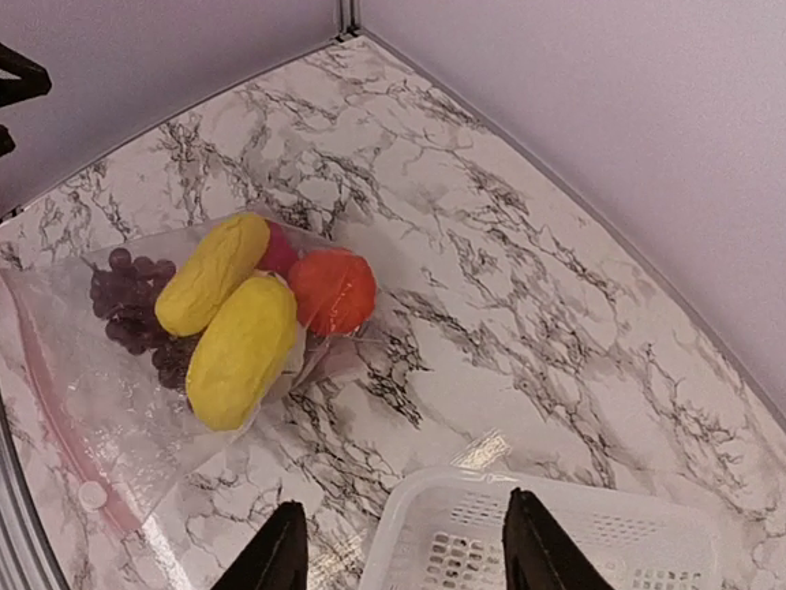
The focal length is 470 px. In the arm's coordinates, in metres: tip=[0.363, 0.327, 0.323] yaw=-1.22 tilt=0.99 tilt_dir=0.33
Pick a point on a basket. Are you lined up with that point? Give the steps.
Basket: at (435, 560)
Where the gripper would land if lowered straight down: (387, 532)
Gap right in the image ≈ 0.042 m
Gap up in the image ≈ -0.025 m
Image right, in the arm's axes = (cos(yaw), sin(yaw)) = (cos(-1.22), sin(-1.22)) = (0.344, -0.939)
Image up, in the arm's axes = (-sin(yaw), cos(yaw)) = (0.939, 0.344)
Move = gap right × image right + gap up × image up = 0.042 × (0.344, -0.939) + (-0.025) × (0.939, 0.344) = (-0.009, -0.048) m
Target = tip + move = (0.363, 0.327) + (-0.009, -0.048) = (0.354, 0.279) m
Length of the move = √((-0.009)² + (-0.048)²) = 0.049 m
Lined up (within 0.02 m)? 0.049 ≥ 0.02, so no
